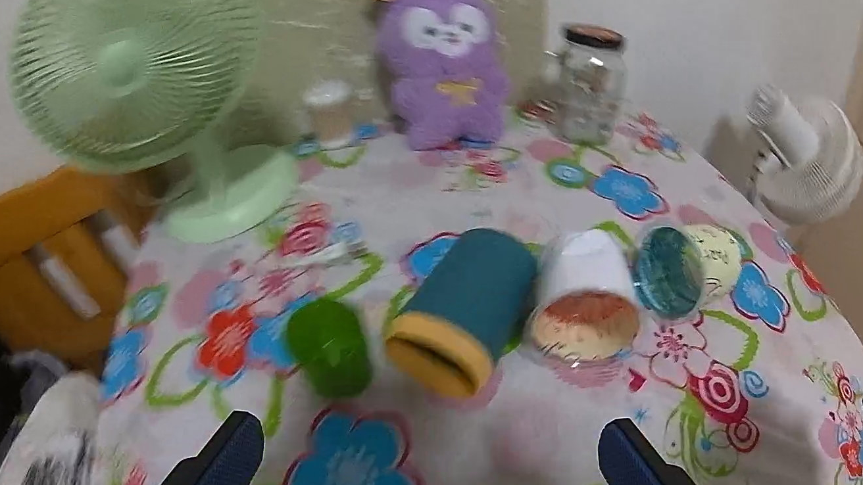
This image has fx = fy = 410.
* **the small green cup at (331,347) - width:** 4.7 centimetres
* **front-most of the pale yellow printed cup at (688,269), the purple plush at (444,58):** the pale yellow printed cup
* **depth of the green fan at (142,58):** 19.2 centimetres
* **the small green cup at (331,347) length:** 6.7 centimetres
